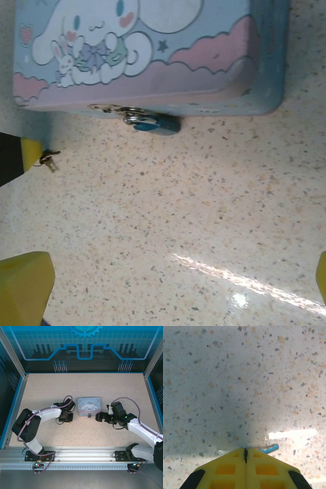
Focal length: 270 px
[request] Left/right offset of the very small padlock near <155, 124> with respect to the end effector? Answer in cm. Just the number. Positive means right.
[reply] -1.8
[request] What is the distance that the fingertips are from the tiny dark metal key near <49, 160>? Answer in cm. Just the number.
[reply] 25.6
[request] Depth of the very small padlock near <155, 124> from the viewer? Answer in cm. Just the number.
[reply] 18.0
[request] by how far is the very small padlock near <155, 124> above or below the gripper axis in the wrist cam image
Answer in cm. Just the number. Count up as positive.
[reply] +1.7
